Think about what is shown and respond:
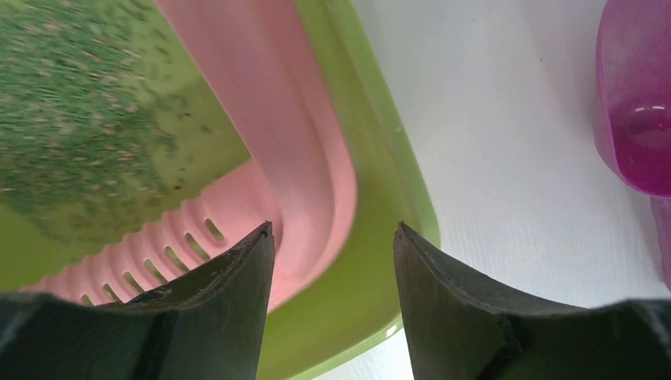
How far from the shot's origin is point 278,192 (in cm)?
18.9

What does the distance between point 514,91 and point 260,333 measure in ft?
0.623

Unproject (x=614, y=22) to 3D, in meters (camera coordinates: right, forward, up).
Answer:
(0.124, 0.152, 0.075)

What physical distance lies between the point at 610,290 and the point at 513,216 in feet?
0.339

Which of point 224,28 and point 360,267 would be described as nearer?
point 224,28

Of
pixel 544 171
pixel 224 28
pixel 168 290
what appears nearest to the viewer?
pixel 168 290

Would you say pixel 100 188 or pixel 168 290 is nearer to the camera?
pixel 168 290

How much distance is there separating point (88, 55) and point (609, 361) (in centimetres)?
25.6

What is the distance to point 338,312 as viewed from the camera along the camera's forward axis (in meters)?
0.197

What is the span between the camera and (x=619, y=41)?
0.527 ft

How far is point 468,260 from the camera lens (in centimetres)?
24.4

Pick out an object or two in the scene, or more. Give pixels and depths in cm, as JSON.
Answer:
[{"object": "slotted pink grid", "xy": [170, 245], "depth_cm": 22.3}, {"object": "magenta scoop", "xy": [637, 119], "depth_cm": 19.3}]

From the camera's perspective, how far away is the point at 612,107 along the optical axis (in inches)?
7.54

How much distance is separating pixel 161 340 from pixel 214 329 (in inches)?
0.92

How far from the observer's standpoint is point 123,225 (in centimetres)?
23.7

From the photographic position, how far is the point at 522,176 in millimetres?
220

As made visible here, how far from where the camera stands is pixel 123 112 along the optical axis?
208 mm

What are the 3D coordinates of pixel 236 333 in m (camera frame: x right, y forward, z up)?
(-0.027, 0.090, -0.038)
